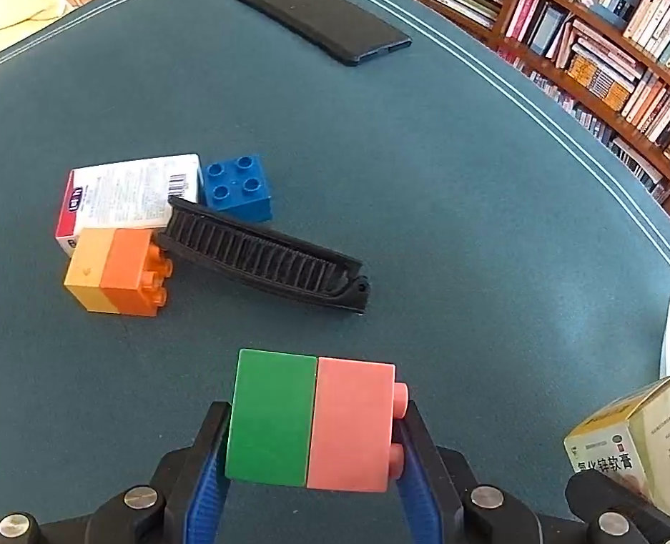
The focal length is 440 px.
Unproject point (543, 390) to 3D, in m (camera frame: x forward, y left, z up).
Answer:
(0.202, -0.108, -0.059)

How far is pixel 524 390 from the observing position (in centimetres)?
20.1

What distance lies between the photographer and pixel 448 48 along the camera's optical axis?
353 millimetres

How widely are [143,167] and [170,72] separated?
0.13 m

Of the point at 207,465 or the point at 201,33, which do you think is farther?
the point at 201,33

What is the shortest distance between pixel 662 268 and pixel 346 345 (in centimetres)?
25.0

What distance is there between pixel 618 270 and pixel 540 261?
6.8 centimetres

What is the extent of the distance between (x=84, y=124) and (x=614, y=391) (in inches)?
14.95

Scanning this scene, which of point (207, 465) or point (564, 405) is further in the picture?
point (564, 405)

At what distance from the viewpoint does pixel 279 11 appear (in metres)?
0.34

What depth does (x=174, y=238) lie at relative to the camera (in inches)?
7.54

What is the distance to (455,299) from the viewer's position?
22.3 cm

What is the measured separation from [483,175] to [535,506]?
0.659ft

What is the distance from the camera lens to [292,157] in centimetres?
26.0

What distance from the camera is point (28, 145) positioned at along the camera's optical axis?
24.9 centimetres

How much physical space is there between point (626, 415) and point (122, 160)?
28.7 cm

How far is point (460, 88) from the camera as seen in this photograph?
1.059 ft

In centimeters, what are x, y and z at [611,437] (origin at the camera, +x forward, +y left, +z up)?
(11.5, -9.1, -5.2)

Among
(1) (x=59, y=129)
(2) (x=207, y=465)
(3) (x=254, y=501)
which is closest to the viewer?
(2) (x=207, y=465)

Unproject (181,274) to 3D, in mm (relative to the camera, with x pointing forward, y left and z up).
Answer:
(213, 77, -1)

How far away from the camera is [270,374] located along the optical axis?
0.10m

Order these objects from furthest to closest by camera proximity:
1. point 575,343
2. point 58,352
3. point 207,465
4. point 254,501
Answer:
point 575,343
point 58,352
point 254,501
point 207,465

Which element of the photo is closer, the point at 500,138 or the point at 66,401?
the point at 66,401
